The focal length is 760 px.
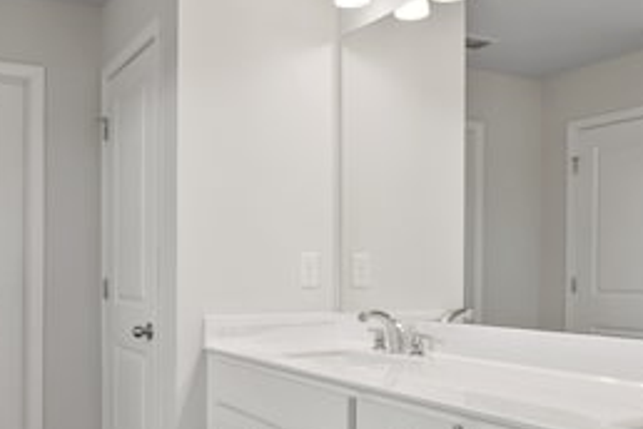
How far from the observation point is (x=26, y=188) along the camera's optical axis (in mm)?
3400

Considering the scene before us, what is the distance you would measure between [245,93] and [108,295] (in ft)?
4.02

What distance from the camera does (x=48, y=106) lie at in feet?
11.4

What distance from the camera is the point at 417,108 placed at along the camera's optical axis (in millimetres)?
2627

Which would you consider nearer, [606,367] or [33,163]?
[606,367]

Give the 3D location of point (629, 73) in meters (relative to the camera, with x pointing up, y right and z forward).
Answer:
(0.33, 0.73, 1.95)

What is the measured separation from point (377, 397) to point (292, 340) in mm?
1012

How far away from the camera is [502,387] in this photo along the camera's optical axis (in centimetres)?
191

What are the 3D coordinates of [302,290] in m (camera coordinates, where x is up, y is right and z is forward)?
(-0.29, -0.08, 2.81)

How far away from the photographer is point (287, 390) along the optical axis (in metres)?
2.09

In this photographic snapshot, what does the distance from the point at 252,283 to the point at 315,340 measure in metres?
0.30

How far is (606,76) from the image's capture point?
1996 mm

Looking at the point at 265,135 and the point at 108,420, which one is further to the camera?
the point at 108,420

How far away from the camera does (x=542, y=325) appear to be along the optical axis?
213 cm

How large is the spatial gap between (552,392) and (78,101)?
2570 millimetres

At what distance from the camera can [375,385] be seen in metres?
1.75

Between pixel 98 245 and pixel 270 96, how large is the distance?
1246 mm

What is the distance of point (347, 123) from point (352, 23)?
1.19ft

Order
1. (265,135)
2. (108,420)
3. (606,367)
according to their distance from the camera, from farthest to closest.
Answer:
(108,420)
(265,135)
(606,367)

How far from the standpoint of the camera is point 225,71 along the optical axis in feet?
8.94

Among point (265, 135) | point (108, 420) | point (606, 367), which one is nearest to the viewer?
point (606, 367)

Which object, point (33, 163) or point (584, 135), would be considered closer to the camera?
point (584, 135)

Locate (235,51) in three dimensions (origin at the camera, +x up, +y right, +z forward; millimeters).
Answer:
(571, -315, 2752)
